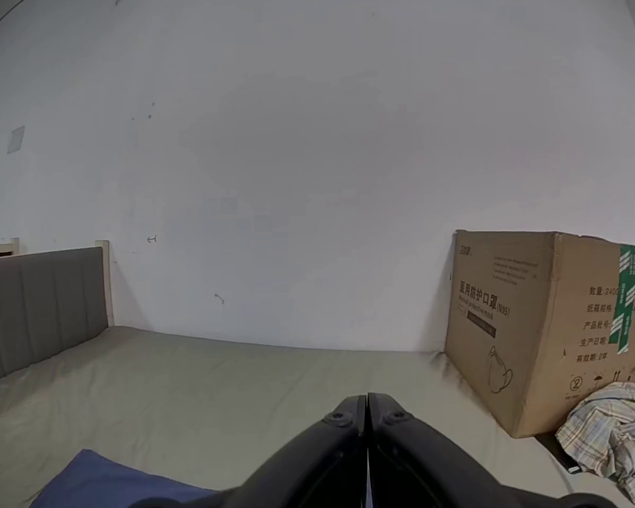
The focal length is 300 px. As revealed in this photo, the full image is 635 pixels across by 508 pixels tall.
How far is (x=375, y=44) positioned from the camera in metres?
1.064

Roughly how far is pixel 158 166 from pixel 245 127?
42.1cm

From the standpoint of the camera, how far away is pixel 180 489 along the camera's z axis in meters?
0.393

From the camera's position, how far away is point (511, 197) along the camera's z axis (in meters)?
1.041

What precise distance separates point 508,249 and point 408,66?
864 mm

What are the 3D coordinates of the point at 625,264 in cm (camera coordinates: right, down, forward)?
(72.0, 1.5, 45.5)

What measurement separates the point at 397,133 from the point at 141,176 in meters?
1.100

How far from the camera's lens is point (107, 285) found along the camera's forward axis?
121.8cm

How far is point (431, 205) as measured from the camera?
1091 mm

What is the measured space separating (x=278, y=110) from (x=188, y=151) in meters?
0.411

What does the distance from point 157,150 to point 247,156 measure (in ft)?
1.436

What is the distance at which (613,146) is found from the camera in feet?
3.066

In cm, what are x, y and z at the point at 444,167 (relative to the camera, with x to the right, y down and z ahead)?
(48.2, -34.4, 107.2)

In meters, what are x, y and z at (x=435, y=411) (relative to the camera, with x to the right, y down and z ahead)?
(0.297, 0.416, 0.678)

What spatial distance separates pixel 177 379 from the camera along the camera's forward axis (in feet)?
2.683

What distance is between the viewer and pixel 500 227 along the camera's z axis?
105.4 centimetres

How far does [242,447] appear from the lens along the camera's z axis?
0.545 meters

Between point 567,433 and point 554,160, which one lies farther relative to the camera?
point 554,160

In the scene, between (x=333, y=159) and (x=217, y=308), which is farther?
(x=217, y=308)

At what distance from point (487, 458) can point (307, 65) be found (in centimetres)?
142.2
